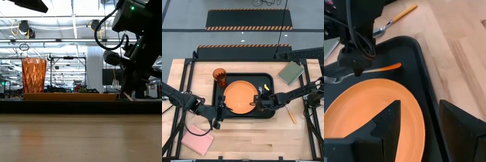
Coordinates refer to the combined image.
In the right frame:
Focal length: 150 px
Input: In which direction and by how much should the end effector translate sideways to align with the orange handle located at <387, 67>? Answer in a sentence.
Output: The left/right gap between the gripper fingers and the orange handle located at <387, 67> measures 6.7 cm left.
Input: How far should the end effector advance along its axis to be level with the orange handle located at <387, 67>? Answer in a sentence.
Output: For the fingertips to be even with the orange handle located at <387, 67>, the arm must advance 27.3 cm.
